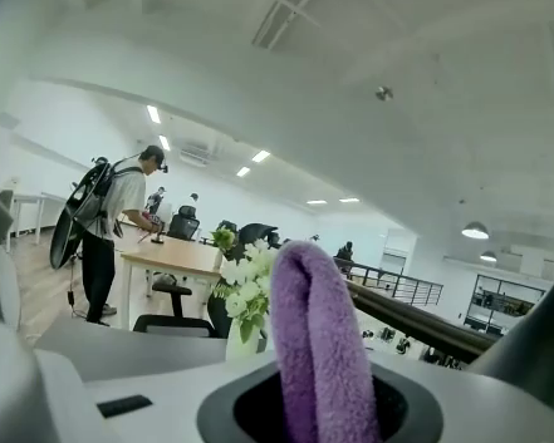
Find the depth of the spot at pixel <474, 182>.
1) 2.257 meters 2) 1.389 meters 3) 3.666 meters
1) 2.257 meters
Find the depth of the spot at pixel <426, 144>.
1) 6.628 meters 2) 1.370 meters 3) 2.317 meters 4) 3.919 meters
3) 2.317 meters
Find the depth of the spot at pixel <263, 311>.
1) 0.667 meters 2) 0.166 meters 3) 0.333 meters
3) 0.333 meters
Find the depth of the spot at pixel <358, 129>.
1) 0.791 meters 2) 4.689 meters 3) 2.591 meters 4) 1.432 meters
3) 2.591 meters
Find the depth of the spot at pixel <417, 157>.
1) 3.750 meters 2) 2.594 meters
2) 2.594 meters
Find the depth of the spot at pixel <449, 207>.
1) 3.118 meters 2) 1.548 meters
1) 3.118 meters
